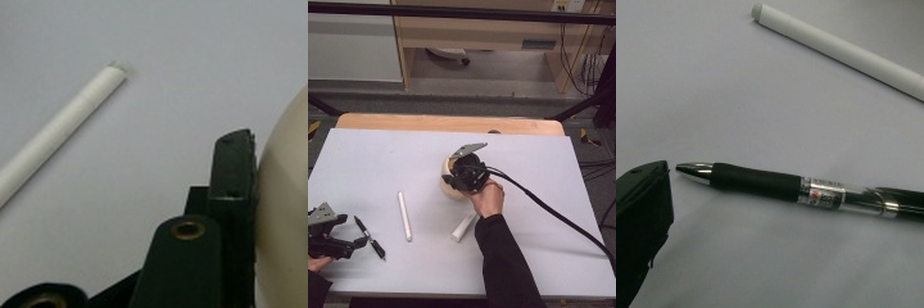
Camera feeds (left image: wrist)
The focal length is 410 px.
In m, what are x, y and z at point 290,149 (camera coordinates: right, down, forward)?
(0.030, -0.001, 0.088)

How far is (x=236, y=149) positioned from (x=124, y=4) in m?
0.206

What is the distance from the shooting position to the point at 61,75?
25.5cm

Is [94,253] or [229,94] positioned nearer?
[94,253]

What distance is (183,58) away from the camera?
0.798 ft

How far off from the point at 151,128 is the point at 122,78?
3.5 cm

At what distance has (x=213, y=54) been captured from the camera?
0.240m

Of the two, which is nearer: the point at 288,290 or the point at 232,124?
the point at 288,290

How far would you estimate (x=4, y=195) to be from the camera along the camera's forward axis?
0.217 metres

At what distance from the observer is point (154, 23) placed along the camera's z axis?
0.260 metres

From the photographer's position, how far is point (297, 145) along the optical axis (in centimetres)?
8.7

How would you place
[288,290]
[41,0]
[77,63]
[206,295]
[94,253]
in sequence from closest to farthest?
[206,295] < [288,290] < [94,253] < [77,63] < [41,0]

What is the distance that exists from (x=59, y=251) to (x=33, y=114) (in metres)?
0.081

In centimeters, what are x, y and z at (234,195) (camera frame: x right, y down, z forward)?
(1.6, 0.8, 7.9)

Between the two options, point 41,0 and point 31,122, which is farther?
point 41,0

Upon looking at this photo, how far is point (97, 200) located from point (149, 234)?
1.26 inches

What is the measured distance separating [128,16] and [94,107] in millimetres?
74

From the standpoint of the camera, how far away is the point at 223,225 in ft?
0.258

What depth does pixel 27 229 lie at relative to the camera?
21.2cm

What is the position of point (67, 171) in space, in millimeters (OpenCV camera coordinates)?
(-42, 9, 223)

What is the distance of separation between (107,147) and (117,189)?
0.99 inches

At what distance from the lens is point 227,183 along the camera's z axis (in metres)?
0.082

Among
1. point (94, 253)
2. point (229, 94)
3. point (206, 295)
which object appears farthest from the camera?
point (229, 94)
